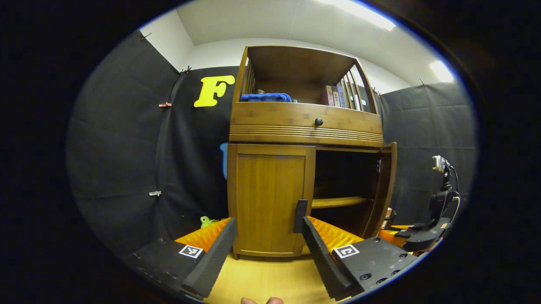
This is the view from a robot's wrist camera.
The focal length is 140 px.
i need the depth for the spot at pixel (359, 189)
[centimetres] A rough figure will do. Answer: 51 centimetres.
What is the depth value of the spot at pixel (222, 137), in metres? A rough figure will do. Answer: 0.87 metres.
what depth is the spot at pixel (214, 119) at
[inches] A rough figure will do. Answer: 34 inches.
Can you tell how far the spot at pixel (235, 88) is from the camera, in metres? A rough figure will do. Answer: 0.48 metres.
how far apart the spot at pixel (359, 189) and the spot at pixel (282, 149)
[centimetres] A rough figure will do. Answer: 43 centimetres.
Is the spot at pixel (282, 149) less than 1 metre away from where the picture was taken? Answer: Yes.
